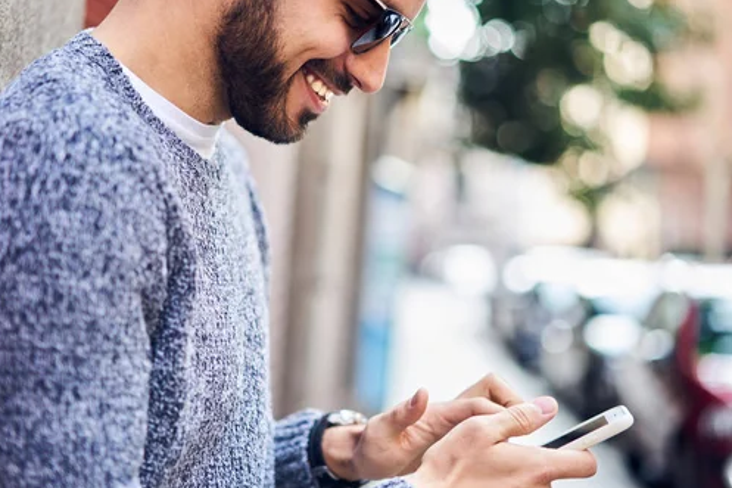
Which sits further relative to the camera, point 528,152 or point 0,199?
point 528,152

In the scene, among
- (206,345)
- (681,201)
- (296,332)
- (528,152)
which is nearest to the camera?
(206,345)

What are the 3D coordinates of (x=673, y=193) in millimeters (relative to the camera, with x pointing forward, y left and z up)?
(34621, -10238, 1666)

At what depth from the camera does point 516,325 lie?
1713 cm

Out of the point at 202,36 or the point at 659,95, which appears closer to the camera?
the point at 202,36

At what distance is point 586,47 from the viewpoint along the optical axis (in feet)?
30.1

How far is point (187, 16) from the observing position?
142cm

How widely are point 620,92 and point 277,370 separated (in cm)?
564

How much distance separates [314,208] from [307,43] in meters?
6.11

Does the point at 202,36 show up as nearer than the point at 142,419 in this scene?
No

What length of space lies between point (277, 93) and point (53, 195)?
1.55ft

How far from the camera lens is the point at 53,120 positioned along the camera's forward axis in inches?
44.7

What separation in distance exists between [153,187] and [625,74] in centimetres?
1034

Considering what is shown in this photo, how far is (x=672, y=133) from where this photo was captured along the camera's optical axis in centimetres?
3449

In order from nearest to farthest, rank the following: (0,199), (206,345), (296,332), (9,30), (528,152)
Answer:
1. (0,199)
2. (206,345)
3. (9,30)
4. (296,332)
5. (528,152)

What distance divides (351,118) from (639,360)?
323 centimetres

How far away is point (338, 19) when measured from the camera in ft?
4.87

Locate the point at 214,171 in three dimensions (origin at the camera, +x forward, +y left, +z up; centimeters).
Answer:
(156, 23, 11)

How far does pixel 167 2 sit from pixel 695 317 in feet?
22.8

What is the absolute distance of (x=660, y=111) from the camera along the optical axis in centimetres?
1172

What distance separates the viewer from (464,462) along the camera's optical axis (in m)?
1.41

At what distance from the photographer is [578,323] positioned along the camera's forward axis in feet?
42.8

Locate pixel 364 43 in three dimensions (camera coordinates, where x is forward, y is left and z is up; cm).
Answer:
(153, 0, 29)
